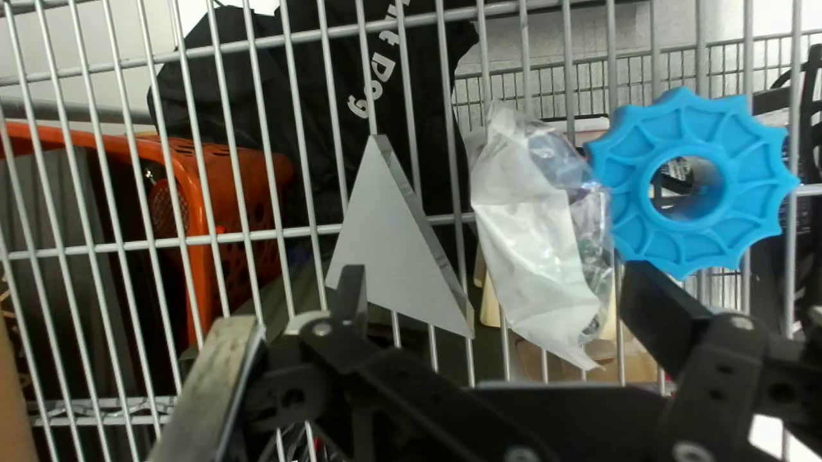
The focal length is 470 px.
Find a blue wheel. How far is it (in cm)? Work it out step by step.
Position in the image: (623, 188)
Endpoints: (670, 90), (724, 267)
Apparent size = sqrt((724 - 670)**2 + (267 - 90)**2) = 185 px
Physical size ~ 8.0 cm
Depth = focal length * physical size / apparent size = 470 * 8.0 / 185 = 20.3 cm
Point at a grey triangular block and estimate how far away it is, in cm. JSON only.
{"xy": [392, 238], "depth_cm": 22.2}
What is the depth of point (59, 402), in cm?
33.4
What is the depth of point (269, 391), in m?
0.110
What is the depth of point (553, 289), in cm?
17.6
